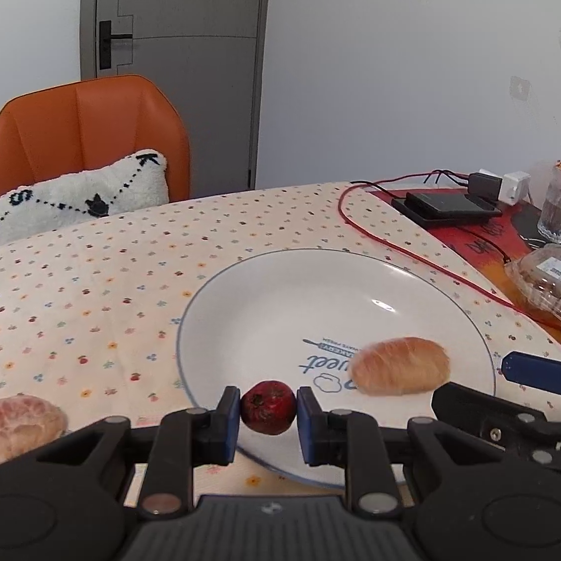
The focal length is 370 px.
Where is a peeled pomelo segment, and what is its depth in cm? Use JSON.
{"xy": [10, 431], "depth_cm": 17.5}
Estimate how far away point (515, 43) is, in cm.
56.7
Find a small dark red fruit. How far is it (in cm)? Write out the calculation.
Pixel: (268, 407)
Edge pixels: (268, 380), (268, 435)
Apparent span = 435 - 380 = 55 px
Real span ≈ 2.2 cm
Depth = focal length * real span / apparent span = 370 * 2.2 / 55 = 14.8 cm
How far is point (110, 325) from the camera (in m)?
0.276
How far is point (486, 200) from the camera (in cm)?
59.0
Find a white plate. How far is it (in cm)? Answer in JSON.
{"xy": [275, 294], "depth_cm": 29.1}
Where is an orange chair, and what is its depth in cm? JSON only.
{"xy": [87, 130], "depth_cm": 70.5}
